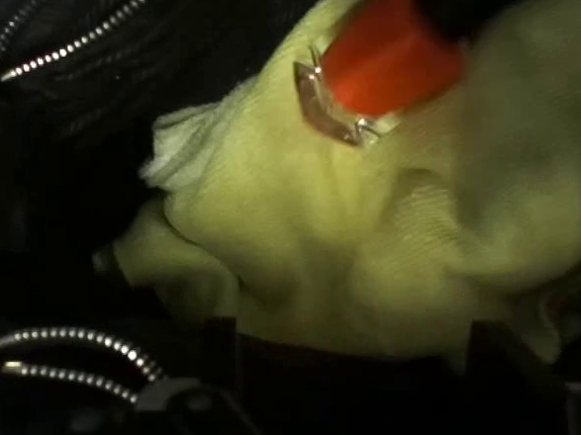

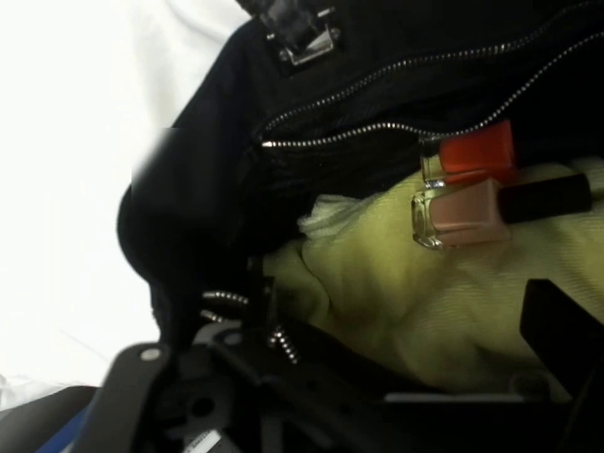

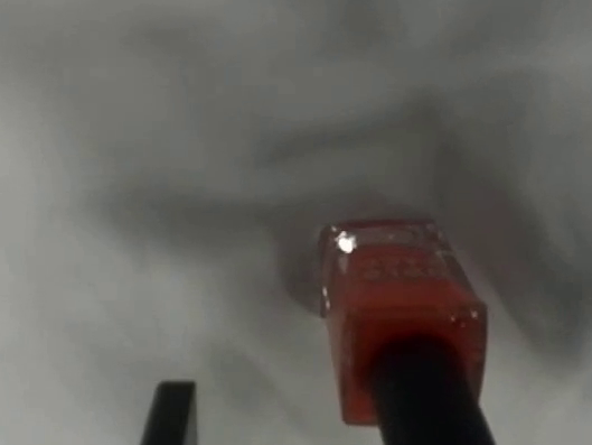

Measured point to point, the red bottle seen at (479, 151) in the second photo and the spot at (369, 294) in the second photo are 4 in apart.
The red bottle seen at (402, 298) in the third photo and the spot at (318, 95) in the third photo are 2 in apart.
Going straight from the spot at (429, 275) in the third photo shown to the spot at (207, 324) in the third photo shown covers 2 in.
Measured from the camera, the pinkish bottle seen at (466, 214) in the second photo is 9 in away.
